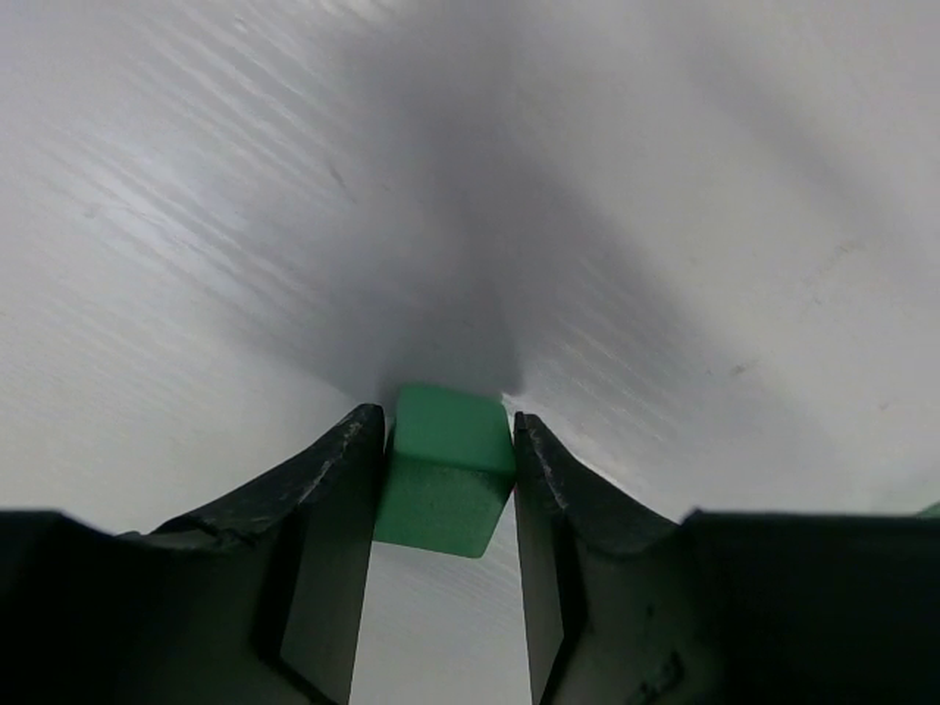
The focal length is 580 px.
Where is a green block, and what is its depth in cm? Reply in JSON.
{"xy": [451, 466], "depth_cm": 12.9}
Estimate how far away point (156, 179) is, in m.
0.126
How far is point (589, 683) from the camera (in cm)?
6.7
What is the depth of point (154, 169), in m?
0.124
